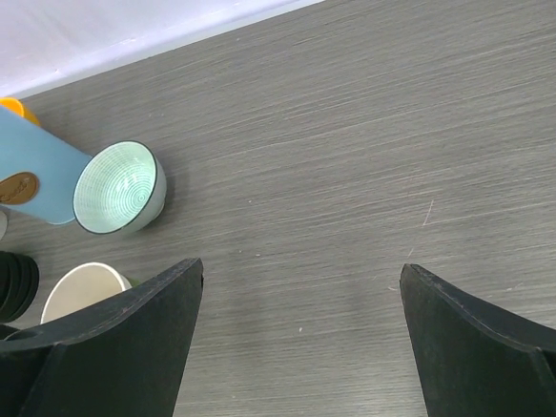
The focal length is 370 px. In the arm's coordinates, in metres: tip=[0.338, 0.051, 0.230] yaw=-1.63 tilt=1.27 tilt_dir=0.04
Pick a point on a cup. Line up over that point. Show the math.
Cup: at (92, 281)
Where the gripper would land: (374, 331)
Offset right in the picture: about -0.226 m
Offset up in the picture: about 0.036 m
Picture right, in the arm's axes = (cos(yaw), sin(yaw)) = (cos(-1.63), sin(-1.63)) = (-0.059, -0.998)
Picture up, in the arm's axes = (-sin(yaw), cos(yaw)) = (0.998, -0.059)
Move = offset right * picture right + offset up * picture up = -0.226 * (-0.059, -0.998) + 0.036 * (0.998, -0.059) = (0.049, 0.223) m
Target = tip + move = (0.338, 0.051) + (0.049, 0.223) = (0.387, 0.274) m
Length of the move = sqrt(0.049^2 + 0.223^2) = 0.228 m
Already lined up (within 0.02 m)? 0.228 >= 0.02, so no
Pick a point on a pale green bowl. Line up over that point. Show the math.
Pale green bowl: at (121, 186)
Where the gripper would land: (374, 331)
Offset right in the picture: about -0.293 m
Offset up in the picture: about 0.176 m
Picture right, in the arm's axes = (cos(yaw), sin(yaw)) = (cos(-1.63), sin(-1.63)) = (-0.059, -0.998)
Picture up, in the arm's axes = (-sin(yaw), cos(yaw)) = (0.998, -0.059)
Move = offset right * picture right + offset up * picture up = -0.293 * (-0.059, -0.998) + 0.176 * (0.998, -0.059) = (0.193, 0.282) m
Target = tip + move = (0.338, 0.051) + (0.193, 0.282) = (0.531, 0.333) m
Length of the move = sqrt(0.193^2 + 0.282^2) = 0.342 m
Already lined up (within 0.02 m)? 0.342 >= 0.02, so no
